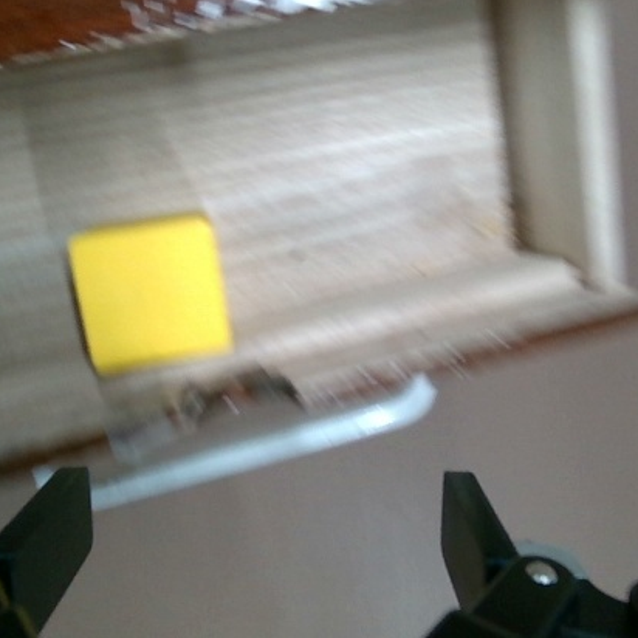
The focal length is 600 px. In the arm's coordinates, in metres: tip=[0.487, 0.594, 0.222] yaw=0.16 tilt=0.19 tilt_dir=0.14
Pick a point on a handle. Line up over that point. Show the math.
Handle: pixel (277, 437)
Where the gripper would land: (250, 414)
Offset right in the picture ~ 0.015 m
Offset up in the picture ~ -0.023 m
Picture right, in the arm's axes = (cos(yaw), sin(yaw)) = (cos(0.16), sin(0.16)) = (0.987, 0.159)
Picture up, in the arm's axes = (-sin(yaw), cos(yaw)) = (-0.159, 0.987)
Move = offset right * picture right + offset up * picture up = 0.015 * (0.987, 0.159) + (-0.023) * (-0.159, 0.987) = (0.018, -0.020) m
Goal = tip + move = (0.487, 0.594) + (0.018, -0.020) = (0.505, 0.574) m
Length of the move = sqrt(0.018**2 + (-0.020)**2) = 0.027 m
Lined up to begin with (within 0.02 m)? 0.027 >= 0.02, so no
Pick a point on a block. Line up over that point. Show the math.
Block: pixel (150, 291)
Where the gripper would land: (250, 414)
Offset right in the picture ~ -0.035 m
Offset up in the picture ~ 0.043 m
Picture right, in the arm's axes = (cos(yaw), sin(yaw)) = (cos(0.16), sin(0.16)) = (0.987, 0.159)
Picture up, in the arm's axes = (-sin(yaw), cos(yaw)) = (-0.159, 0.987)
Move = offset right * picture right + offset up * picture up = -0.035 * (0.987, 0.159) + 0.043 * (-0.159, 0.987) = (-0.041, 0.037) m
Goal = tip + move = (0.487, 0.594) + (-0.041, 0.037) = (0.446, 0.631) m
Length of the move = sqrt((-0.041)**2 + 0.037**2) = 0.055 m
Lined up to begin with (within 0.02 m)? 0.055 >= 0.02, so no
